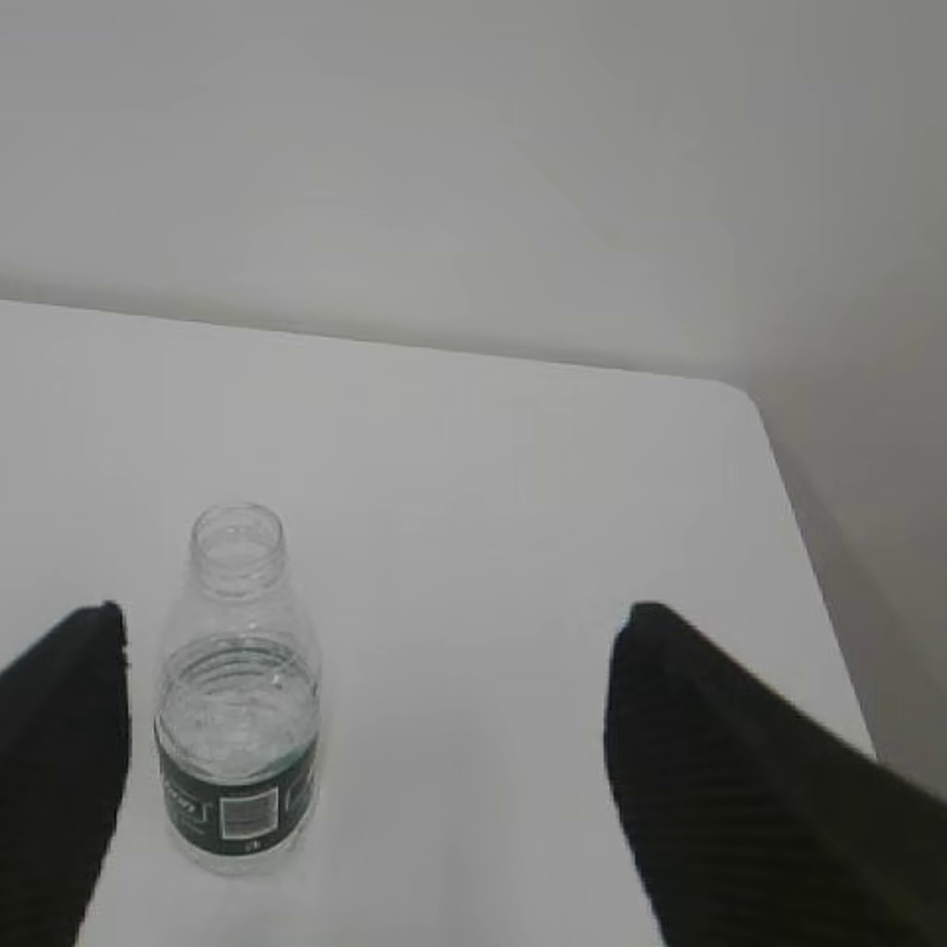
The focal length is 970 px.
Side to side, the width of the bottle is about two inches.
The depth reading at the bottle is thirteen inches.
